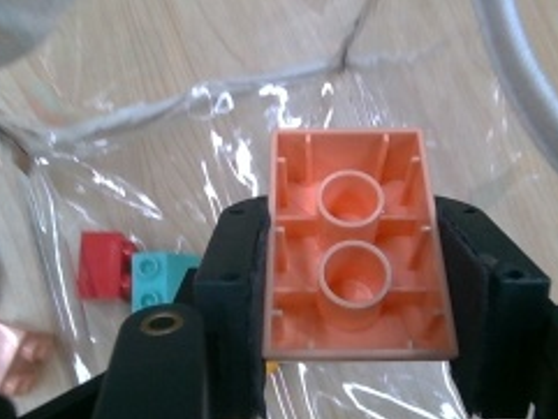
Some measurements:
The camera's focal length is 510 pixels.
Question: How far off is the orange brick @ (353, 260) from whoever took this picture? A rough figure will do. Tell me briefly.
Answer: Close to 0.09 metres.

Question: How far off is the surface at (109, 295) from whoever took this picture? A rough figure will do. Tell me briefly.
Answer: Close to 0.24 metres.

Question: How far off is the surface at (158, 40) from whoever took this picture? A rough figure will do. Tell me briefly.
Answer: Close to 0.30 metres.

